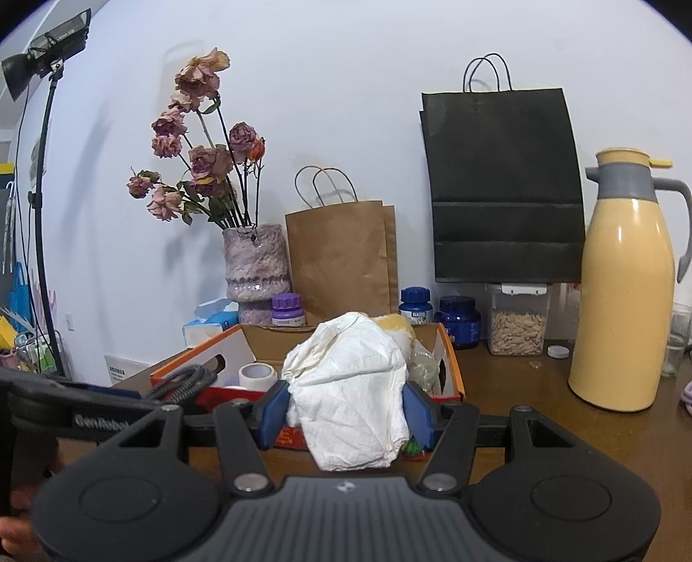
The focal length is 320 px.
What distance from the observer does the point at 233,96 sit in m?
0.636

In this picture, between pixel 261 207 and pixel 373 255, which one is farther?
pixel 261 207

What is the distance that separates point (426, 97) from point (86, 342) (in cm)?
156.5

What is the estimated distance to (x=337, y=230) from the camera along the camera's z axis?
0.569m

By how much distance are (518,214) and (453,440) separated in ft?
1.522

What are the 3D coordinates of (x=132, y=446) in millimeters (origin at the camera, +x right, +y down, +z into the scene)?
(-55, 35, 64)

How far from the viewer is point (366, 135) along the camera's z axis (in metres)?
0.577

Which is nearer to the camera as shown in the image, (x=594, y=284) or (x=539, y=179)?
(x=594, y=284)

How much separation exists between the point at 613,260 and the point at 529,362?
0.236 m

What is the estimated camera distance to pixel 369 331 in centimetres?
16.0

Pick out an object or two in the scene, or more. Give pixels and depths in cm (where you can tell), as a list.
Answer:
- red box (450,368)
- black bag (502,186): 42.9 cm
- yellow thermos (623,303): 25.8 cm
- crumpled white cloth (350,381): 13.3 cm
- clear glass (677,342)
- brown bag (342,260): 57.5 cm

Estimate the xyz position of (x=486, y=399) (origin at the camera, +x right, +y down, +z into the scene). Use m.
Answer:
(0.175, 0.109, 0.367)

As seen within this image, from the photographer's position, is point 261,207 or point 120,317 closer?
point 261,207

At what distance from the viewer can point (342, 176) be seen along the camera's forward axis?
61.3cm

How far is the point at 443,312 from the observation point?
557mm

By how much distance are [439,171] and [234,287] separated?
43.1 centimetres

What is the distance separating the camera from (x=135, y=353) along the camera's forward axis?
97.5 centimetres

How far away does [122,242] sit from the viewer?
879mm
